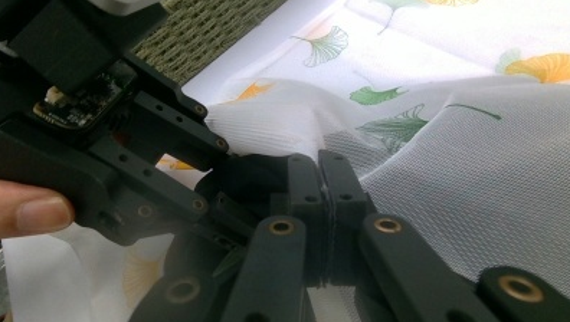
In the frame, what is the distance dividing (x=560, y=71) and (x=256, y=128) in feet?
0.659

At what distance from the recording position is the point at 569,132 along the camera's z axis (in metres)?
0.141

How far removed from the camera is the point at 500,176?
143mm

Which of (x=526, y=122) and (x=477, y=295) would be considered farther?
(x=526, y=122)

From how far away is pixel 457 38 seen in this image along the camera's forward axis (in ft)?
0.782

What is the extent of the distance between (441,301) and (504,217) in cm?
10.0

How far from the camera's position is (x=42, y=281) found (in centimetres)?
25.6

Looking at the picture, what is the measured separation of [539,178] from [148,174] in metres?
0.160

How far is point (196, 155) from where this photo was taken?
162mm

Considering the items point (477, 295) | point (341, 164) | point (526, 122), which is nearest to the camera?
point (477, 295)

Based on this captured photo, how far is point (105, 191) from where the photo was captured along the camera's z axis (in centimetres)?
8.5

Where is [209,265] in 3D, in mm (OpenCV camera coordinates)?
(-35, 49, 147)

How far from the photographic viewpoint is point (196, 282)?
0.227ft

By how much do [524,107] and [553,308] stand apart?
0.426 feet

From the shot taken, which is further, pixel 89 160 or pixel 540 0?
pixel 540 0

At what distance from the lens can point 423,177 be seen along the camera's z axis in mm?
153

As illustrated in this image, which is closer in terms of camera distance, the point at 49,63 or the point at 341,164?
the point at 49,63

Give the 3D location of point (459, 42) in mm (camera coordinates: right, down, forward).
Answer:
(134, -91, 235)

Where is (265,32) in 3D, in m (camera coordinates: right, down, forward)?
(-0.020, -0.136, 0.328)

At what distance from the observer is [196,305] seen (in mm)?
64

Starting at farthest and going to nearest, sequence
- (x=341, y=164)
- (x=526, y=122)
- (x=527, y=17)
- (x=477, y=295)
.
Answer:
1. (x=527, y=17)
2. (x=526, y=122)
3. (x=341, y=164)
4. (x=477, y=295)

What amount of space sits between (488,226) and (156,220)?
0.448 feet

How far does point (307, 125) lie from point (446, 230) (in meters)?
0.085
